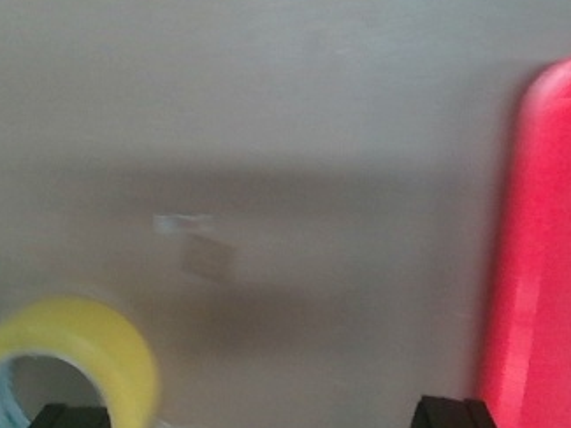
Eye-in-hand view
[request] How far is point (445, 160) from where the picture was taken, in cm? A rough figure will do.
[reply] 38cm
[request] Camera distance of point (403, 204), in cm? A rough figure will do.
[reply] 39cm
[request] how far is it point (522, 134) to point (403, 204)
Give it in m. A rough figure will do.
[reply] 0.08m
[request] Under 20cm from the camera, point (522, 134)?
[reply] nope
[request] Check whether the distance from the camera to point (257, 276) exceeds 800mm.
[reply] nope
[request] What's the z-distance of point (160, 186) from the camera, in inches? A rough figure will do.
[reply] 15in
